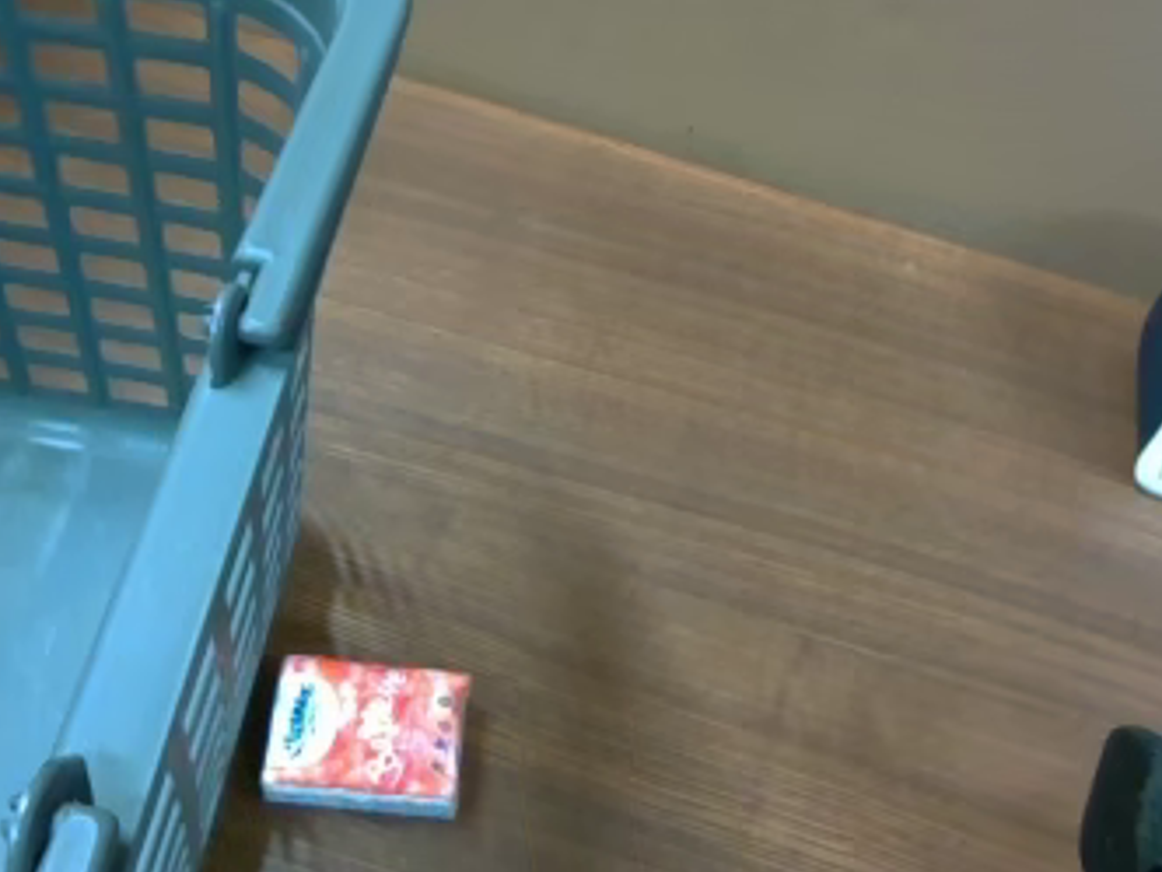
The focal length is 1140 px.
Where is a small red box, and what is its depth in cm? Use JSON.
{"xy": [365, 719], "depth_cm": 43.0}
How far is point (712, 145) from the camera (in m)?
0.690
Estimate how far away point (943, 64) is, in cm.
60.4
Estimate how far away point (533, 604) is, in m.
0.499
